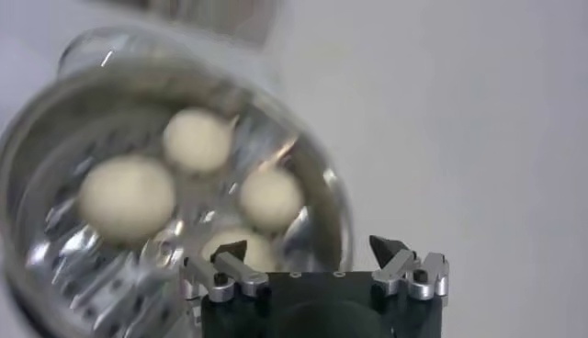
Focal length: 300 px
1. Width of the bun please. In m, please.
0.078
2. Please compute the straight-line distance between the pot at pixel (175, 202) and the bun at pixel (127, 197). In m, please.
0.052
3. Estimate the camera's range to the bun. In m, please.
0.253
